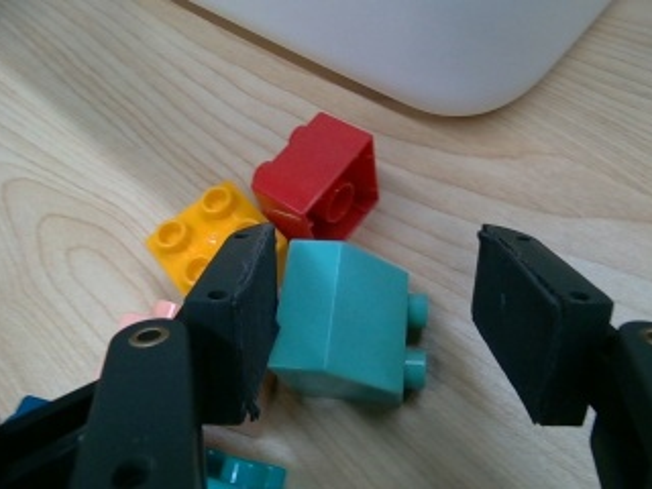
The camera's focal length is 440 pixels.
camera proximity the red brick @ (318, 184) vs the light teal brick @ (343, 322) = light teal brick
spatial distance the spot at (278, 388) to the red brick @ (318, 184) (cm) = 5.7
more distant: the yellow-orange brick @ (200, 235) or the spot at (251, 245) = yellow-orange brick @ (200, 235)
